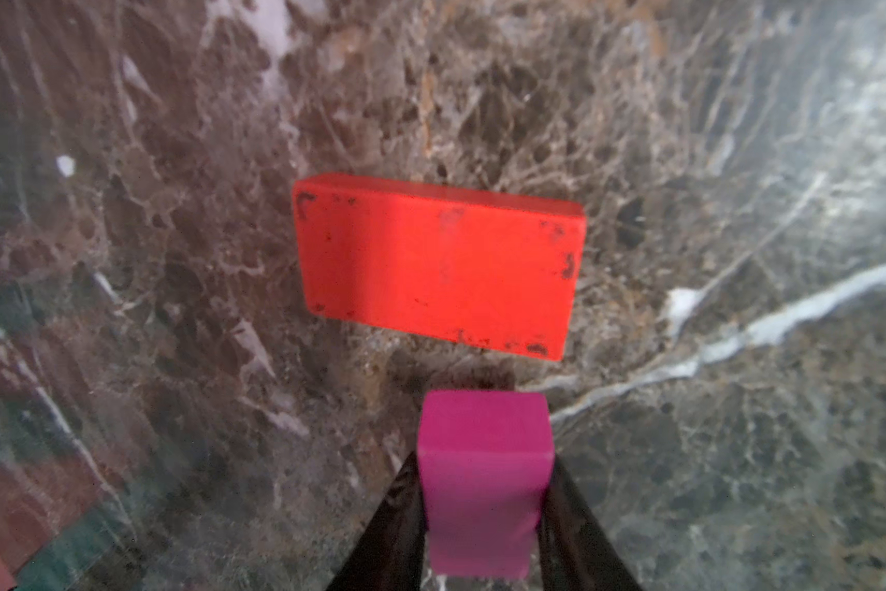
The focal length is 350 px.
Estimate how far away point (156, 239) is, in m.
0.106
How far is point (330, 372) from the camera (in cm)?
11.1
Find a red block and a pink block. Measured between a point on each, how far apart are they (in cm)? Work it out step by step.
Red block: pixel (449, 263), depth ≈ 7.3 cm
Pink block: pixel (487, 441), depth ≈ 7.6 cm
Offset across the image ≈ 3.7 cm
Depth offset = 7.6 - 7.3 = 0.3 cm
Straight-line distance = √(offset across the image² + depth offset²) = √(3.7² + 0.3²) = 3.7 cm
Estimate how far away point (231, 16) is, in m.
0.078
